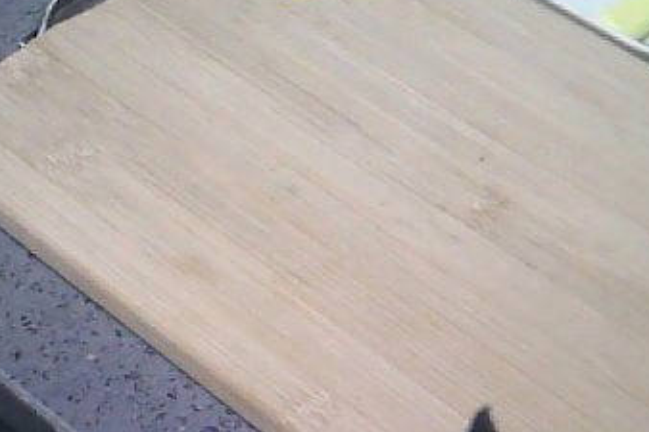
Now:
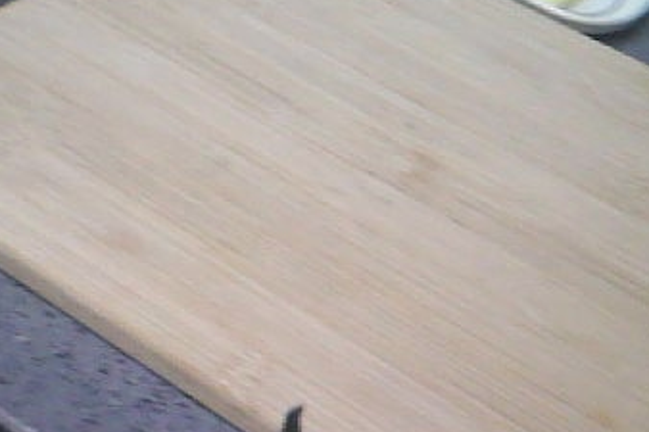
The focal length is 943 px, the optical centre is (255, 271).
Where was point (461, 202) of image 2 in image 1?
[533, 243]
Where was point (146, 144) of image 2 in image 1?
[219, 167]
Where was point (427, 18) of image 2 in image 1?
[504, 46]
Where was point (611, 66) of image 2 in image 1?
out of view
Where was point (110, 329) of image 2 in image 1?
[177, 355]
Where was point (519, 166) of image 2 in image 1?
[593, 207]
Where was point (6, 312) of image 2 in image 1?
[74, 330]
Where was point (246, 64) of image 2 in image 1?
[320, 87]
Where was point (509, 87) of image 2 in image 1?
[585, 123]
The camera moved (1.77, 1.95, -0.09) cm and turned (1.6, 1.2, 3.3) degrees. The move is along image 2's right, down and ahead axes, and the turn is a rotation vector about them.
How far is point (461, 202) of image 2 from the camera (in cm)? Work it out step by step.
Same point in image 1: (533, 243)
Lens distortion: small
With the camera's turn undone = (533, 243) rotated by (-1.6, -1.2, -3.3) degrees = (510, 254)
Disparity in y = 254 - 202 = 52 px
Pixels from centre = 254 - 271 = -17 px
Depth = (focal length * move down - pixels from centre * move ahead) / disparity = (943 * 1.95 - (-17) * (-0.09)) / 52 = (1838.85 - 1.53) / 52 = 1837.32 / 52 = 35.3 cm
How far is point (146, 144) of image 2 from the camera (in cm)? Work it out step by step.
Same point in image 1: (219, 167)
Lens distortion: small
With the camera's turn undone = (219, 167) rotated by (-1.6, -1.2, -3.3) degrees = (194, 196)
Disparity in y = 196 - 144 = 52 px
Pixels from centre = 196 - 271 = -75 px
Depth = (focal length * move down - pixels from centre * move ahead) / disparity = (943 * 1.95 - (-75) * (-0.09)) / 52 = (1838.85 - 6.75) / 52 = 1832.1 / 52 = 35.2 cm
